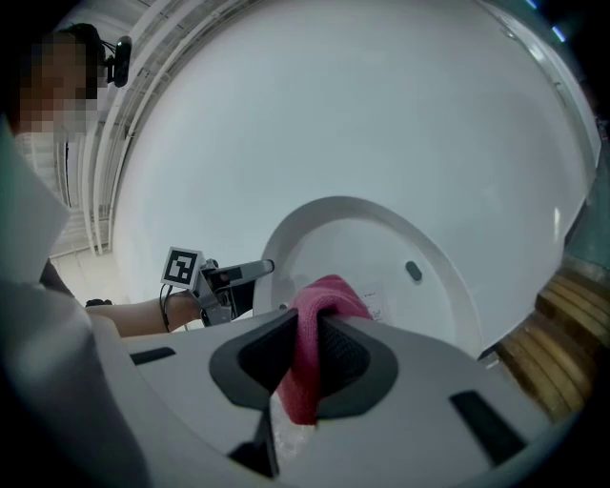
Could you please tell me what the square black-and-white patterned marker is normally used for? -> Tracking position with a camera
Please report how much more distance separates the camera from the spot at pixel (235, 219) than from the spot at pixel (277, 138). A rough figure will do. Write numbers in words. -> Seven centimetres.
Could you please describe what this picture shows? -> A gripper holds a pink cloth in front of a large, smooth white surface with a rounded recess, while a person on the left reaches in with another device bearing a black-and-white marker.
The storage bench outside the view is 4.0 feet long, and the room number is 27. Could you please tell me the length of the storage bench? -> The storage bench is 4.0 feet long.
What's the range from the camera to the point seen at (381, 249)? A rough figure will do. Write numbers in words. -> Twenty-four centimetres.
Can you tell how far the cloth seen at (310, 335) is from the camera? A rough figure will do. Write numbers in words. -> Nine centimetres.
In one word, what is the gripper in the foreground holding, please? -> Cloth
